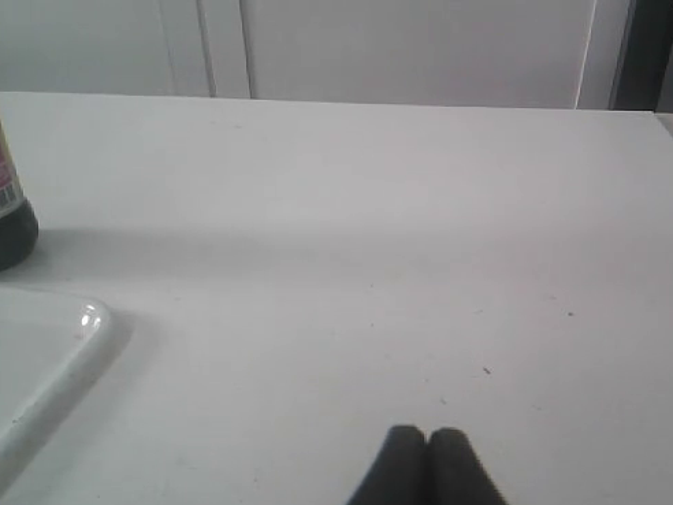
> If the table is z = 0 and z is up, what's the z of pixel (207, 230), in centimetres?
0.0 cm
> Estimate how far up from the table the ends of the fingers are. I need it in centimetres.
15.5 cm
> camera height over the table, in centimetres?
25.1 cm
